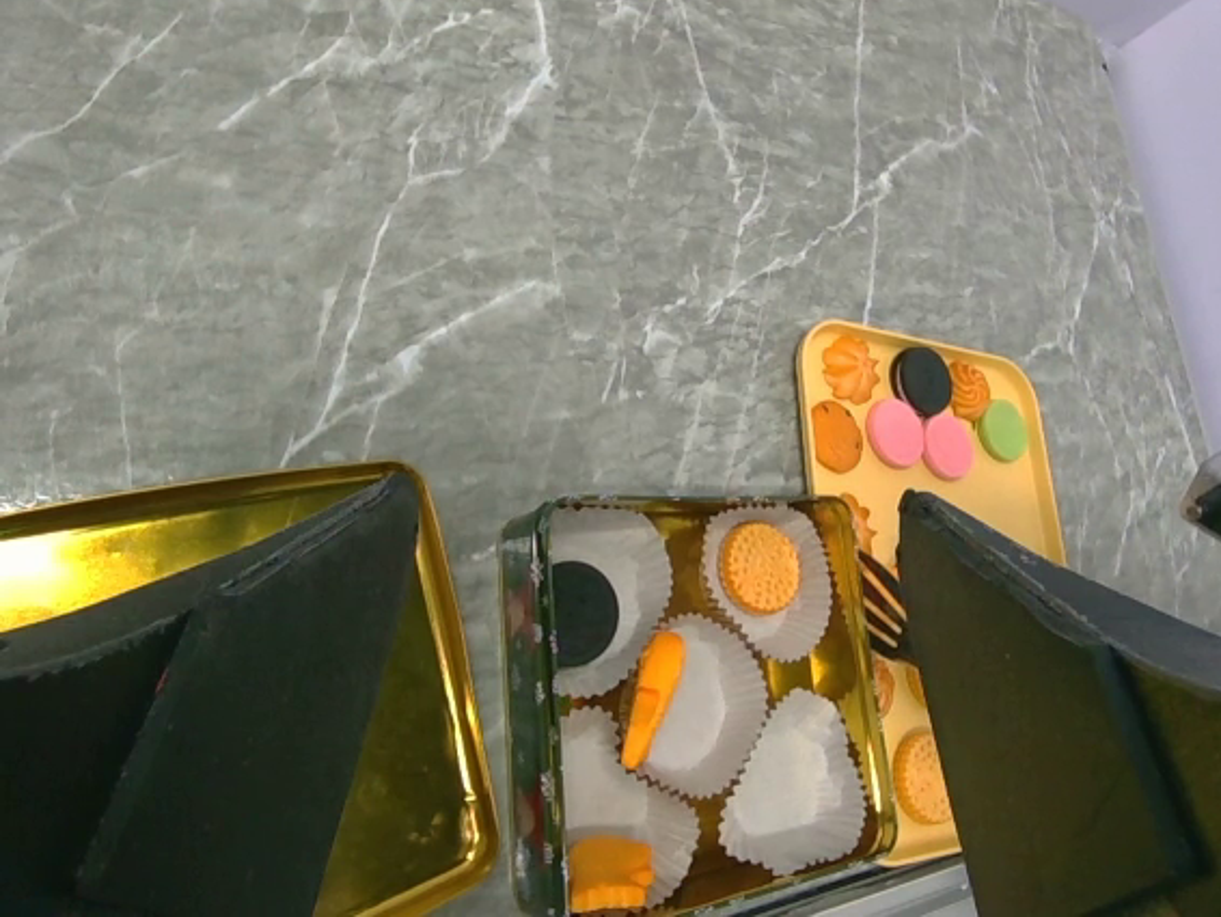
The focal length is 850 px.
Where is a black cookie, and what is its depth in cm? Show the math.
Position in the image: (587, 603)
Endpoints: (584, 565), (589, 662)
Apparent size = sqrt((589 - 584)^2 + (662 - 565)^2) = 97 px
Actual size: about 4.3 cm
Distance from the camera = focal length * actual size / apparent size = 850 * 4.3 / 97 = 37.7 cm
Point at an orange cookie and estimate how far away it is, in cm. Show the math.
Position in the image: (835, 432)
Endpoints: (837, 404), (837, 471)
Apparent size = 471 - 404 = 67 px
Actual size: about 4.1 cm
Distance from the camera = focal length * actual size / apparent size = 850 * 4.1 / 67 = 52.0 cm
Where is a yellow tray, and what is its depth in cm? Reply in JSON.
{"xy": [419, 831], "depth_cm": 33.4}
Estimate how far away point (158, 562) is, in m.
0.31
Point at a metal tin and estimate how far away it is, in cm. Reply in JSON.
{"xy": [721, 883], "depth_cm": 36.1}
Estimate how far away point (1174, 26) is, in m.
0.87
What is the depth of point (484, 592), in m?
0.38
